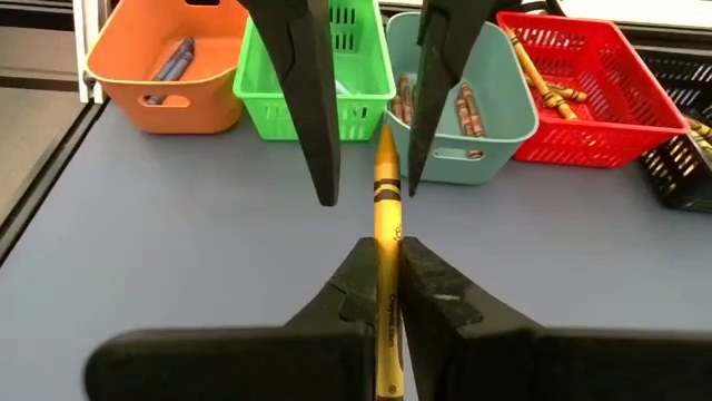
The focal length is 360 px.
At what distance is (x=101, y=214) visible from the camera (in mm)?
246

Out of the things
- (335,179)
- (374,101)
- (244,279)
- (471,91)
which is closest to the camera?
(335,179)

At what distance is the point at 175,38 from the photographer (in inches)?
13.76

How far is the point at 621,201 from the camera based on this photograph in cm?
28.4

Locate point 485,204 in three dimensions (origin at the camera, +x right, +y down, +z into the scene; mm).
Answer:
(99, 3, 274)

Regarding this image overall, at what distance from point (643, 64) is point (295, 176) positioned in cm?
29.9

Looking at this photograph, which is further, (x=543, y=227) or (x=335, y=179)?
(x=543, y=227)

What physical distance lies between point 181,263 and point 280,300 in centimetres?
6.9

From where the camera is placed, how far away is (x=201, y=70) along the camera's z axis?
1.095 ft

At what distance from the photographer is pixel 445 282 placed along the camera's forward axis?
0.248 feet

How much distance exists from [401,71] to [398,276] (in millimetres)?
289

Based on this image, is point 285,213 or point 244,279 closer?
point 244,279

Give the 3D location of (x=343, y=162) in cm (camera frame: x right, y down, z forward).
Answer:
(-0.8, -3.1, 28.8)

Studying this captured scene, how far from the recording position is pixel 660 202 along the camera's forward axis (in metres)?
0.29

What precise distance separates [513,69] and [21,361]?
365 millimetres

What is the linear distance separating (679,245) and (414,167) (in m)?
0.28

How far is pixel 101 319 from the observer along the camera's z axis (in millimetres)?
206

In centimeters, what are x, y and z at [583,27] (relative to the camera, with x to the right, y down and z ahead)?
(21.7, -16.3, 33.9)

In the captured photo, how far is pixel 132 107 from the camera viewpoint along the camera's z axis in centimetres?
25.6

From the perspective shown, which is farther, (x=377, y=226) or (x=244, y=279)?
(x=244, y=279)

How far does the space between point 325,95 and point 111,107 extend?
28.8 centimetres

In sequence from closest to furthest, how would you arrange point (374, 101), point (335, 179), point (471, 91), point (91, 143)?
1. point (335, 179)
2. point (374, 101)
3. point (91, 143)
4. point (471, 91)

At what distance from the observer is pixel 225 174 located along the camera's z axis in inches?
10.74
